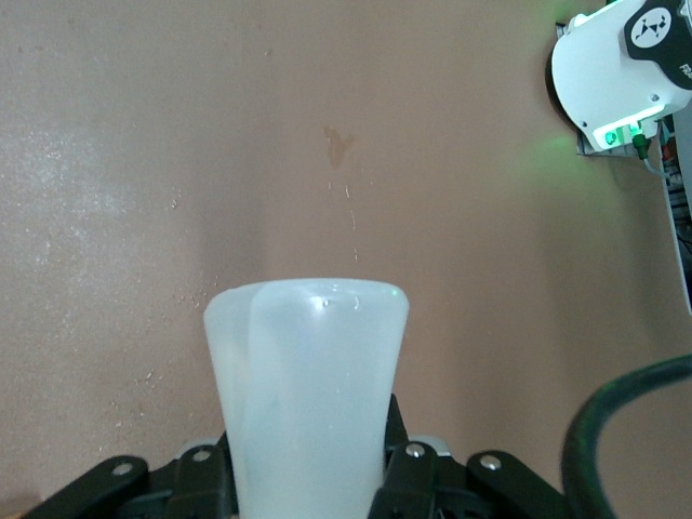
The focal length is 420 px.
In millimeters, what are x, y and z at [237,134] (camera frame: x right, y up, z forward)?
(-93, 106, 349)

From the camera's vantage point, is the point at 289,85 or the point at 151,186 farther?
the point at 289,85

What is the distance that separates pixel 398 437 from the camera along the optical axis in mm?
127

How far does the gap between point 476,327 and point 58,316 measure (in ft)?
1.208

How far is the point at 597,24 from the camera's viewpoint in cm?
51.8

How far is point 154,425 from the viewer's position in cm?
29.6

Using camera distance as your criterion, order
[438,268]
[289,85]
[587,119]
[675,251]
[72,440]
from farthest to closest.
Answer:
[675,251] > [587,119] > [438,268] > [289,85] > [72,440]

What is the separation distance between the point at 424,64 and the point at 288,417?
0.438m

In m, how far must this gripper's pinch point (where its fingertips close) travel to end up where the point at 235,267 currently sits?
0.196

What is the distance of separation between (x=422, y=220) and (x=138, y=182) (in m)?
0.259

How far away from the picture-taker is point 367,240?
393 mm

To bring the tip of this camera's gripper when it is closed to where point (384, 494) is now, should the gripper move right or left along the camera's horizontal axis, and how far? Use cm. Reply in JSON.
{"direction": "right", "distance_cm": 1.9}

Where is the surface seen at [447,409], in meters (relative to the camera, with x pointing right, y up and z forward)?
(0.097, -0.146, 0.411)

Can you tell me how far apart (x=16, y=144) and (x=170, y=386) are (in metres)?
0.196

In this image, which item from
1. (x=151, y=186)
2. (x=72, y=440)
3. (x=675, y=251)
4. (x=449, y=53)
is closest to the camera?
(x=72, y=440)

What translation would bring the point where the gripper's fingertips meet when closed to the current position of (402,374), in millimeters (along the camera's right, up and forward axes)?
(62, -47, 230)

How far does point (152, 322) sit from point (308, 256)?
133 millimetres

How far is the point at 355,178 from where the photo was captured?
1.298 feet

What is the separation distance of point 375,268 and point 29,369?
0.890 feet

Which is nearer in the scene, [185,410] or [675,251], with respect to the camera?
[185,410]

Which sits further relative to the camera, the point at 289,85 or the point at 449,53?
the point at 449,53

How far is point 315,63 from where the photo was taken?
1.282 ft

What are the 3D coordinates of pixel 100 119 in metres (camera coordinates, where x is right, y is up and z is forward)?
(-0.182, 0.104, 0.303)

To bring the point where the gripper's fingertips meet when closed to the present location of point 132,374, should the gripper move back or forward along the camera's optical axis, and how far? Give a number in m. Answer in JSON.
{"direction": "forward", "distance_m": 0.129}

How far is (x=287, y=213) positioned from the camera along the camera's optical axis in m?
0.361

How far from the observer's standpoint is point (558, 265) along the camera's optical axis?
51.3 centimetres

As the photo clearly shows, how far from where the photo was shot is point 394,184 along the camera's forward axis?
0.415m
